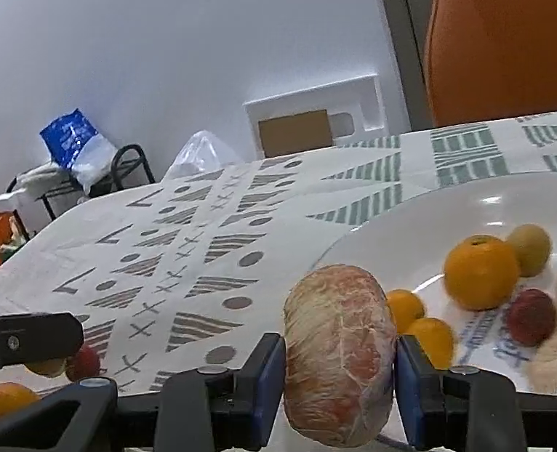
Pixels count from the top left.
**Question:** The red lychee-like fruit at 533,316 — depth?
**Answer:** 21.5 cm.

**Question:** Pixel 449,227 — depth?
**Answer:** 30.0 cm.

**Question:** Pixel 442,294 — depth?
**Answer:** 27.7 cm.

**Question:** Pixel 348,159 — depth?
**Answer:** 51.0 cm.

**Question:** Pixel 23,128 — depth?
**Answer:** 214.5 cm.

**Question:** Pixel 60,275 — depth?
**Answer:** 47.5 cm.

